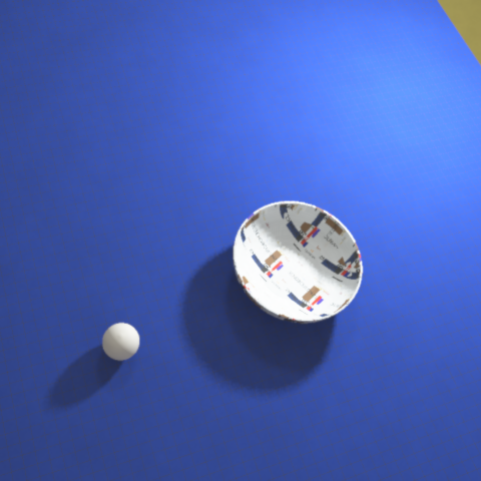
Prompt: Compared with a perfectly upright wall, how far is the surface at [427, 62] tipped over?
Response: 90 degrees

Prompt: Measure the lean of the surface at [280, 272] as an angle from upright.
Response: 90 degrees

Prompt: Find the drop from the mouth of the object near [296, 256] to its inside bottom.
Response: 4.2 cm

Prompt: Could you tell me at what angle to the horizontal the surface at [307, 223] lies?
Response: 45 degrees

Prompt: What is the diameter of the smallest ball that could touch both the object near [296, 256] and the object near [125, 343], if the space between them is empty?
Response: 12.8 cm

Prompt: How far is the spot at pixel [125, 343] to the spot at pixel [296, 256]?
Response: 24.6 cm

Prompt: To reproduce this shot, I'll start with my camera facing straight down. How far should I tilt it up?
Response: 30 degrees

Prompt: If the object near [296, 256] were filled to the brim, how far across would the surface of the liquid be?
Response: 15.2 cm

